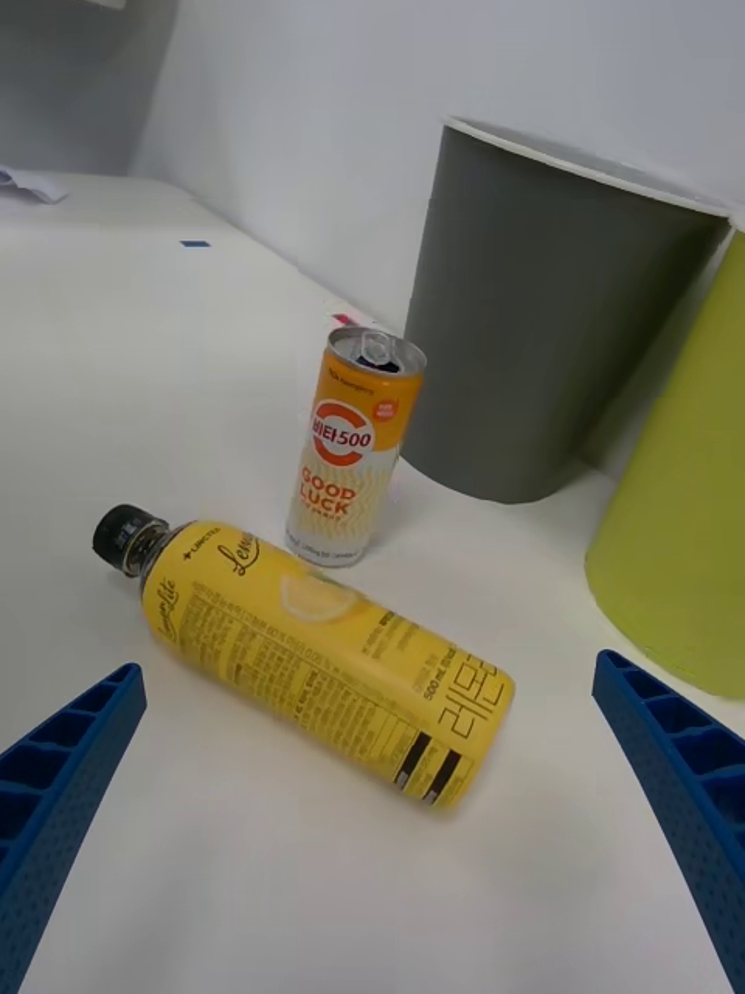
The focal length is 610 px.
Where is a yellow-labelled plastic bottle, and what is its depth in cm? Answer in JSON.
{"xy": [426, 716], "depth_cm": 23.6}
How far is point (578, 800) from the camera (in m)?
0.29
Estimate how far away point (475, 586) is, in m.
0.39
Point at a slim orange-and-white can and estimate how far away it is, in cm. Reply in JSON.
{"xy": [365, 395], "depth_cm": 29.6}
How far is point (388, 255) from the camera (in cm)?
66.6
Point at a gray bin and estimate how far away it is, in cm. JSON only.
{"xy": [528, 291], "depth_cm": 36.4}
